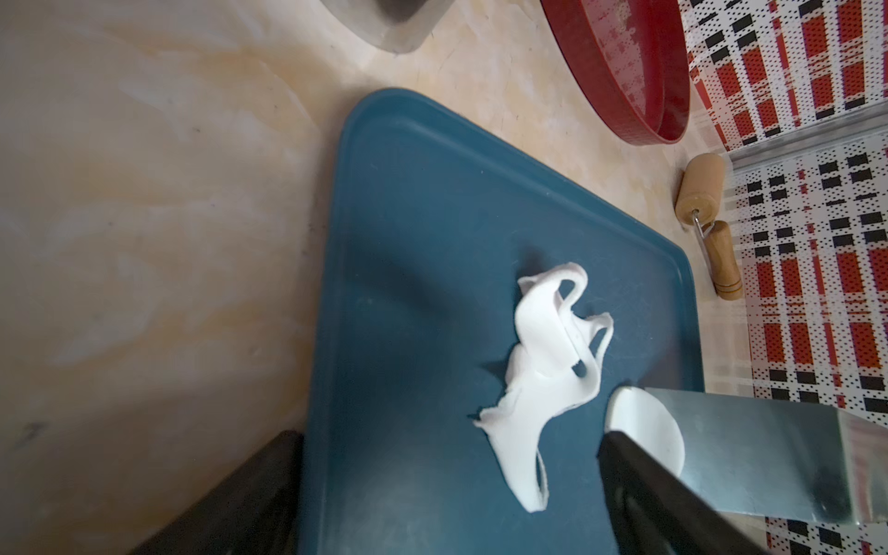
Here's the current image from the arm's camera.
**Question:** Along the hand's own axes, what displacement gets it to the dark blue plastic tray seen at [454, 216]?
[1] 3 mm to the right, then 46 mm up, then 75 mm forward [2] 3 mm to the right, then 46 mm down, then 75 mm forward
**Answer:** [1] 3 mm to the right, then 46 mm up, then 75 mm forward

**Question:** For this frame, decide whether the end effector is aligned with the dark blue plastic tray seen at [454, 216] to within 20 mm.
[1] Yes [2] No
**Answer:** [2] No

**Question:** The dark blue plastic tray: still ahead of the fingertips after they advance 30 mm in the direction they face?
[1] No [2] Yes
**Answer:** [2] Yes

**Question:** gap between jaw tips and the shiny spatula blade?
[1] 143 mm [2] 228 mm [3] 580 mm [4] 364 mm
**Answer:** [2] 228 mm

